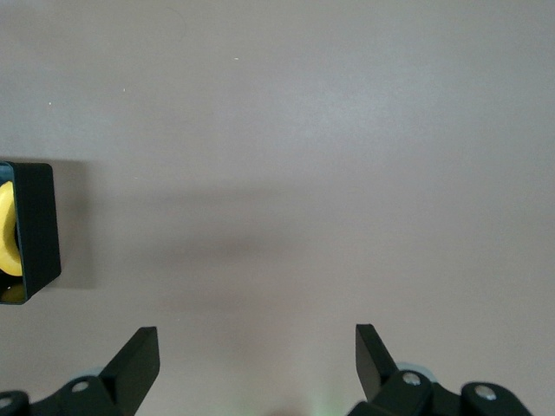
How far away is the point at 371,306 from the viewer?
0.65 metres

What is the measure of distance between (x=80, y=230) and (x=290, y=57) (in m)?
0.51

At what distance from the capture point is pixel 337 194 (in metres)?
0.61

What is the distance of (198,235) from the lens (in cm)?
63.5

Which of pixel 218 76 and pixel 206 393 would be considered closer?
pixel 218 76

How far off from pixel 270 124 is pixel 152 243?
31.8cm

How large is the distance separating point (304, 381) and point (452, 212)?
0.44 meters

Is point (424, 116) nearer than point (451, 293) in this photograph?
Yes

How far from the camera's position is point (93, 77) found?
590 millimetres

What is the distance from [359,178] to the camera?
603mm

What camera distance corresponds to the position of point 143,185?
62.2 cm

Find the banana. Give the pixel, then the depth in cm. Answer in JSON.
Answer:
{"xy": [7, 235], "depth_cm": 57.1}

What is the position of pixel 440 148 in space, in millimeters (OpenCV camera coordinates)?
(284, -107, 588)

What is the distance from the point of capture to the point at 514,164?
58.7cm

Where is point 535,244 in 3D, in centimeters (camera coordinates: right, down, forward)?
(47.0, 6.5, 61.1)

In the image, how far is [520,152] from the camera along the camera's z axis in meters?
0.58

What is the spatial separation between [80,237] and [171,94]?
32.7 cm
